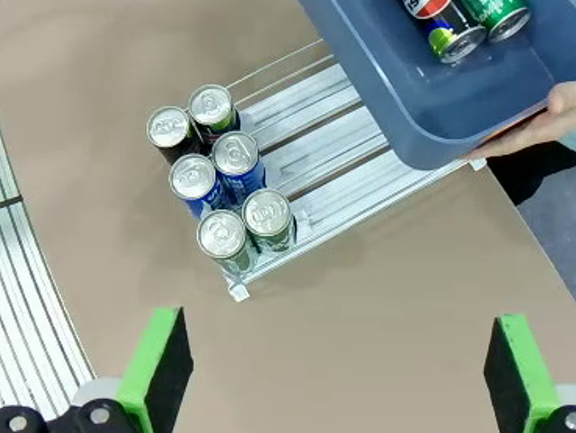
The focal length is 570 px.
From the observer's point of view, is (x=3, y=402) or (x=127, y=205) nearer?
(x=127, y=205)

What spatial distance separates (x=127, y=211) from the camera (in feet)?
2.46

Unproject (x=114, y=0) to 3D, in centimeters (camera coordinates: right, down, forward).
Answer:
(-28.7, -34.4, 84.0)

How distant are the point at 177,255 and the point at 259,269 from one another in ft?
0.37

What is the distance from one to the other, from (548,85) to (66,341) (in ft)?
2.54

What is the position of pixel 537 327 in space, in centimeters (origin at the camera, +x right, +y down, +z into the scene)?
(32.5, 15.1, 68.0)

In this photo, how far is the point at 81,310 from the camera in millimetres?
721

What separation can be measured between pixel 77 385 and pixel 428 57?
70.7 centimetres

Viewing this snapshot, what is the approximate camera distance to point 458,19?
48.4cm

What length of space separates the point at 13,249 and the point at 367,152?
60.7 centimetres

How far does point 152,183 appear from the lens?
0.76 metres

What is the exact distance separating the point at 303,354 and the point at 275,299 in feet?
0.26

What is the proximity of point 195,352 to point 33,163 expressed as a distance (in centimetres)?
36.7

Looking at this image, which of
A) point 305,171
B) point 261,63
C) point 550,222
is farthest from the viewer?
point 550,222

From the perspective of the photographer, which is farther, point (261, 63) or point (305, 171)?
point (261, 63)

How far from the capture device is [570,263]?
1.61m

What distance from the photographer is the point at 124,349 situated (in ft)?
2.31

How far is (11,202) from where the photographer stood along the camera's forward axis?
878 mm

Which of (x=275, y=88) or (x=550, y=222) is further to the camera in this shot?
(x=550, y=222)

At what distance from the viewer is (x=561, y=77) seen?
19.83 inches

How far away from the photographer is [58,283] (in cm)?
73.1

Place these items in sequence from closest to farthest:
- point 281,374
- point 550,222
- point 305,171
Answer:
point 281,374
point 305,171
point 550,222

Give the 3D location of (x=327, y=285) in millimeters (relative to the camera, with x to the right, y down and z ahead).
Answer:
(49, 88, 711)
